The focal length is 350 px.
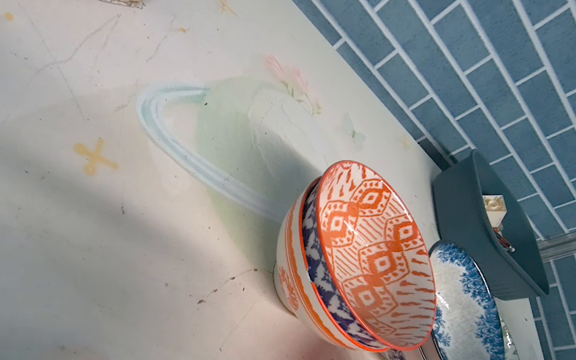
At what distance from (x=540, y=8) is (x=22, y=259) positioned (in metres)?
0.609

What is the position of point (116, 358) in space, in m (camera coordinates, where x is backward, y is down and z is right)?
(-0.154, 0.082, -0.085)

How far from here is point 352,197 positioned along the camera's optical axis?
26.5cm

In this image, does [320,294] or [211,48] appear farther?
[211,48]

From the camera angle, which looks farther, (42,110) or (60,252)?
(42,110)

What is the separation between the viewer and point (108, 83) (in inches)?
8.79

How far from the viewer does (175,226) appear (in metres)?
0.212

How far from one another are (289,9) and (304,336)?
1.210 ft

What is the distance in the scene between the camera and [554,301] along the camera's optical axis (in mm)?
742

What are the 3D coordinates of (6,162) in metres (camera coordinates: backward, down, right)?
(-0.161, -0.008, -0.136)

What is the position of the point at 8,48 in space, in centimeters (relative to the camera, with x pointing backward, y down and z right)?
(-18.7, -6.4, -14.9)

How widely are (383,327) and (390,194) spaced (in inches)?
3.57

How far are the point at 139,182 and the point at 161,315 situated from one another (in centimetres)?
7.6

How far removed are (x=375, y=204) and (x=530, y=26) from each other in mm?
406

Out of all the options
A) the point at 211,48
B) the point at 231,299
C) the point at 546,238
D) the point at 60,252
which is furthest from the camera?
the point at 546,238

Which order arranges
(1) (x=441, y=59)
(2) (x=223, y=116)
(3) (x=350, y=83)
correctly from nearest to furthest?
1. (2) (x=223, y=116)
2. (3) (x=350, y=83)
3. (1) (x=441, y=59)

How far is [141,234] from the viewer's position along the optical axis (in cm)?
19.4

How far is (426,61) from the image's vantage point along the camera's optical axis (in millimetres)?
563

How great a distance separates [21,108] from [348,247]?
225mm

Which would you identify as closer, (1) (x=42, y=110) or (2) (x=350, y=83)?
(1) (x=42, y=110)

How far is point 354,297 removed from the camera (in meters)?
0.258

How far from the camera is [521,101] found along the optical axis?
1.992 feet

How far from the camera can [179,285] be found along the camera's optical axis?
0.196 metres
